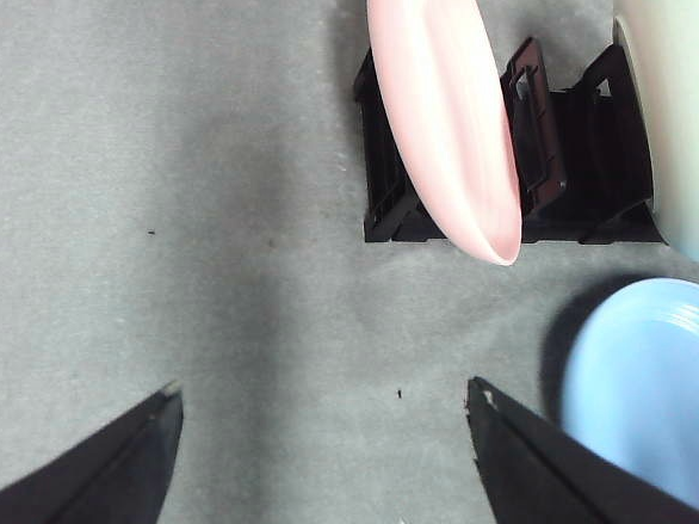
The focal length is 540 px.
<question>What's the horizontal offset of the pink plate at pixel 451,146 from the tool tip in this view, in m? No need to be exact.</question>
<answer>right 0.06 metres</answer>
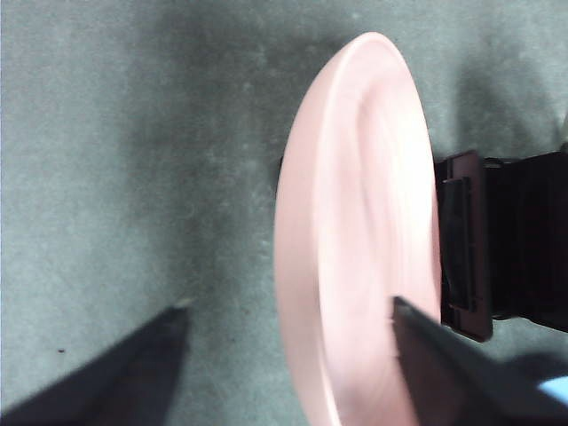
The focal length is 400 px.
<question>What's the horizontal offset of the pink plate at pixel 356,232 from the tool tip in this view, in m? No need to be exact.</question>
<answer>right 0.04 metres</answer>
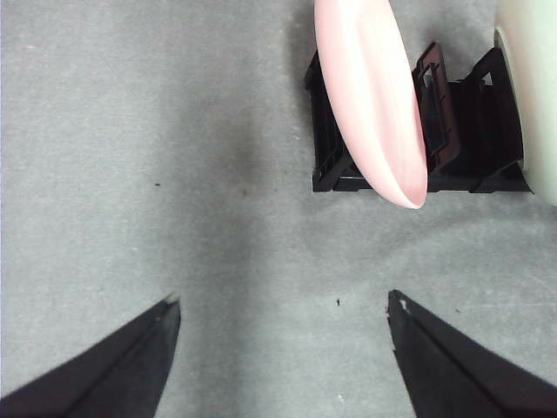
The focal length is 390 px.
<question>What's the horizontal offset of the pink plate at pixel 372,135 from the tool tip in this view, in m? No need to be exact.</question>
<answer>right 0.05 metres</answer>
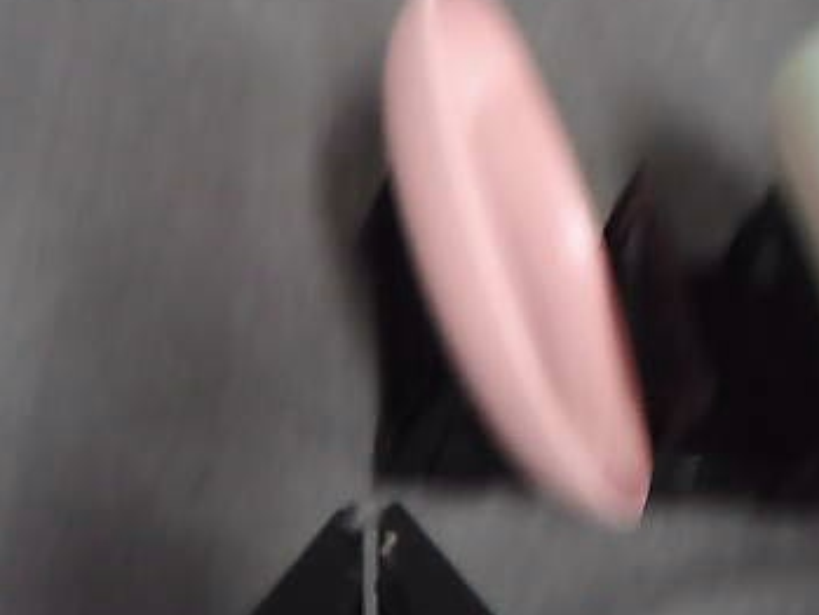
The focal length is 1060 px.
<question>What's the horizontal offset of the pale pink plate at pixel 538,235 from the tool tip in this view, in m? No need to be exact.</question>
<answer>right 0.05 metres</answer>
